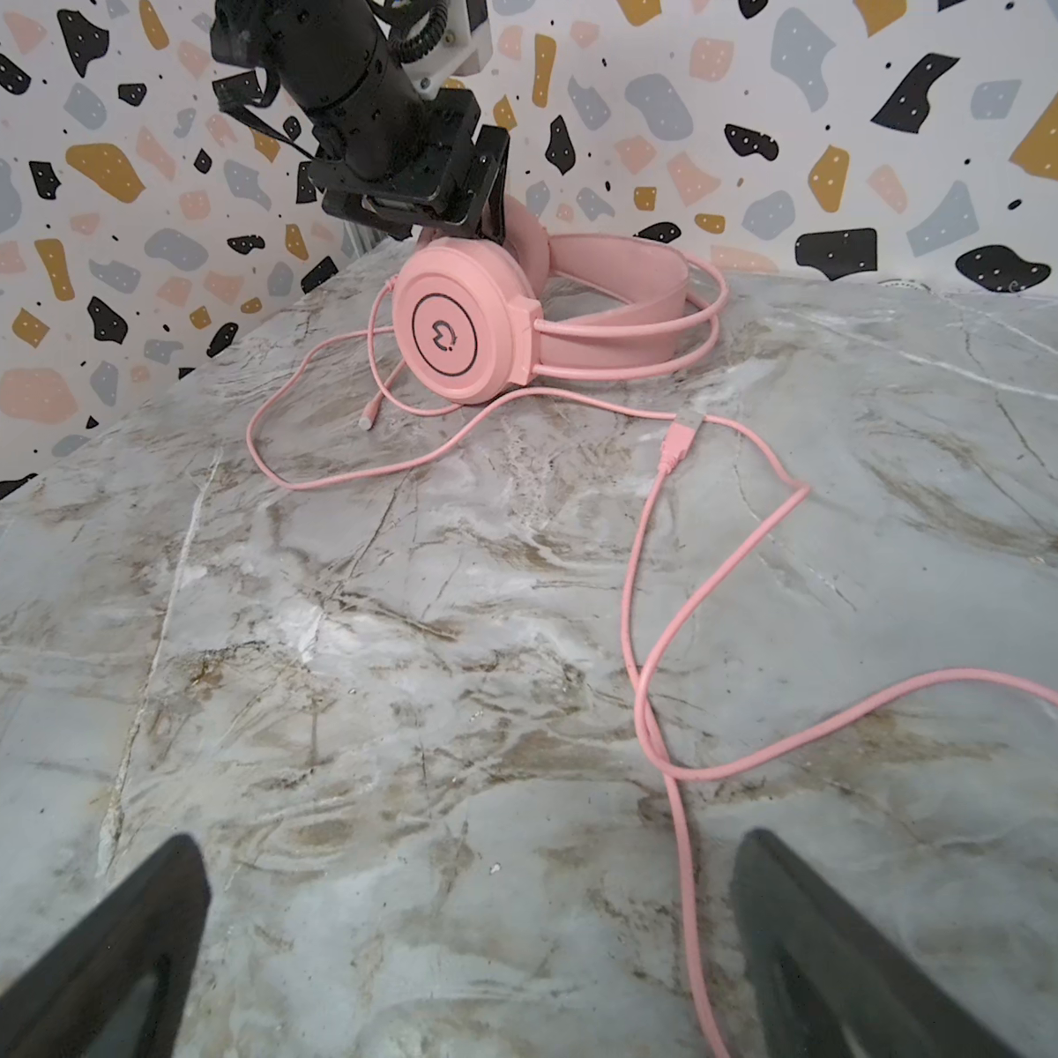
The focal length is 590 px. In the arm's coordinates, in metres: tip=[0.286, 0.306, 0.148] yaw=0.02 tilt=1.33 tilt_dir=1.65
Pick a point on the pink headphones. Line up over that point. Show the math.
Pink headphones: at (475, 336)
Going straight down, the gripper lands at: (565, 1048)
Error right in the picture ≈ -0.006 m
Error up in the picture ≈ 0.315 m
Picture right, in the arm's axes = (cos(yaw), sin(yaw)) = (cos(0.02), sin(0.02)) = (1.000, 0.020)
Picture up, in the arm's axes = (-sin(yaw), cos(yaw)) = (-0.020, 1.000)
Move = error right × picture right + error up × picture up = -0.006 × (1.000, 0.020) + 0.315 × (-0.020, 1.000) = (-0.012, 0.315) m
Goal = tip + move = (0.286, 0.306) + (-0.012, 0.315) = (0.274, 0.621) m
Length of the move = √((-0.012)² + 0.315²) = 0.315 m
Lined up to begin with (within 0.02 m)? 0.315 ≥ 0.02, so no
